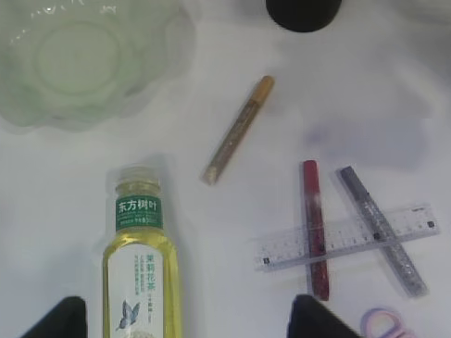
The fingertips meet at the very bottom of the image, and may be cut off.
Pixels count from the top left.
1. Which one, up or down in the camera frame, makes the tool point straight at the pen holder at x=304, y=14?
Up
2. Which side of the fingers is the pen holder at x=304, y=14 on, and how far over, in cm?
12.4 cm to the right
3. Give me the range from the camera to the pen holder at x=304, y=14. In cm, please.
Around 47.4 cm
